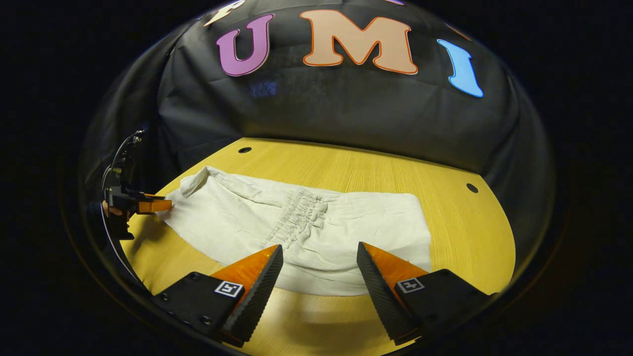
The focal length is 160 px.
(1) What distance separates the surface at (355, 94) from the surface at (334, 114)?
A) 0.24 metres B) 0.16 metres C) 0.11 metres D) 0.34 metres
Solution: C
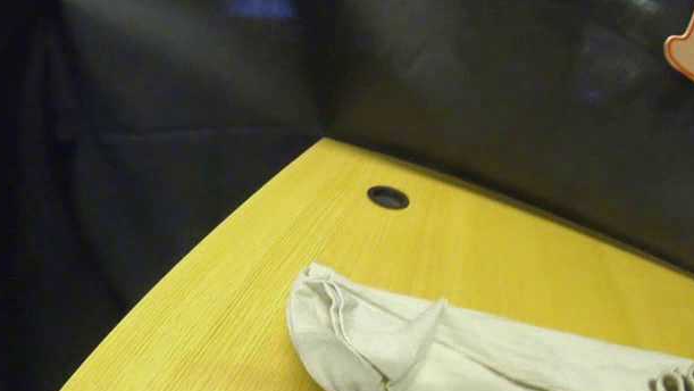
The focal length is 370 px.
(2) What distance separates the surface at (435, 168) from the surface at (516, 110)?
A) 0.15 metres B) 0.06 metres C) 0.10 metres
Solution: A
